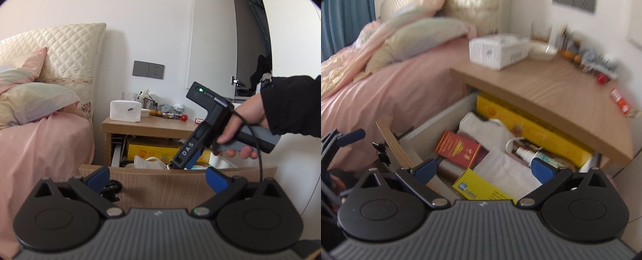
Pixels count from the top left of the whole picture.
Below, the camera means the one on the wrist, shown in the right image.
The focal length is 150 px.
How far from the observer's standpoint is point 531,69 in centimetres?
33.2

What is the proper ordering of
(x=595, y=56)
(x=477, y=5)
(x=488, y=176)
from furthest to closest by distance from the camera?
(x=477, y=5), (x=595, y=56), (x=488, y=176)

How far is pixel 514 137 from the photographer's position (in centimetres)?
31.6

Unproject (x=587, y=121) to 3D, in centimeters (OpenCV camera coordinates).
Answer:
(17.1, -0.6, 20.3)

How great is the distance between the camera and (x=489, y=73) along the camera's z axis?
303 millimetres

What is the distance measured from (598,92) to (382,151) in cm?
48.4

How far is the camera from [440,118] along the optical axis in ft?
0.998

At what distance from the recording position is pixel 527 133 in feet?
1.004

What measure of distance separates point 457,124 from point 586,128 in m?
0.266

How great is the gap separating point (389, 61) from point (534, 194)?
21.12 inches

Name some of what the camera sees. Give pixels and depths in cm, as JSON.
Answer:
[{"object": "pulled-out drawer", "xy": [425, 127], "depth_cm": 28.2}]

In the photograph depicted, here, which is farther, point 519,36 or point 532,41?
point 519,36

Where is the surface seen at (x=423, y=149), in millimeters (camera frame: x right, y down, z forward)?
(-123, 50, 285)

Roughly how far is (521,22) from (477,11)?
0.201 meters

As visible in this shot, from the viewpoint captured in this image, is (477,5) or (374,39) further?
(477,5)

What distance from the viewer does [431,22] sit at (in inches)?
16.32

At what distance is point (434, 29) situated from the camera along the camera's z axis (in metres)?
0.409

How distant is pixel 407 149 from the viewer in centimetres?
24.4
